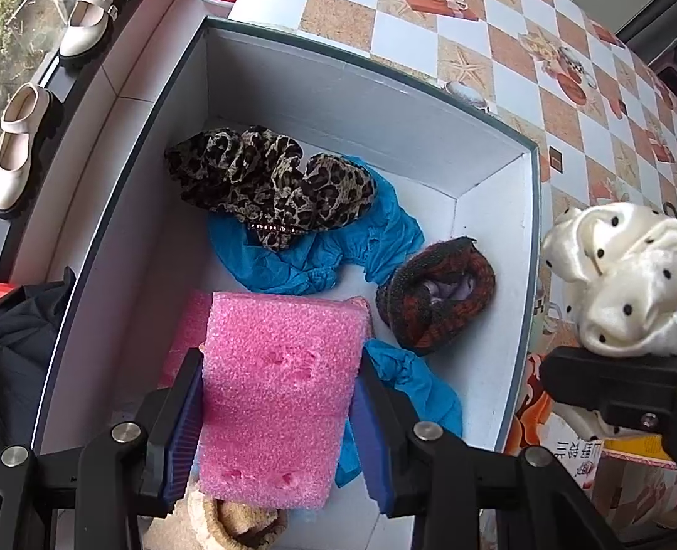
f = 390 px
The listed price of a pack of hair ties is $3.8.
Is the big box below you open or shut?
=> The box is open at the top, so its contents can be seen.
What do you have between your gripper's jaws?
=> A pink, sponge-like block is between the jaws.
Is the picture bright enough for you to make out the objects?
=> Yes, it is lit well enough.
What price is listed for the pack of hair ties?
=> $3.8
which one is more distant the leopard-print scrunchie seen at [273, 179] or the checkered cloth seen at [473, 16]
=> the checkered cloth
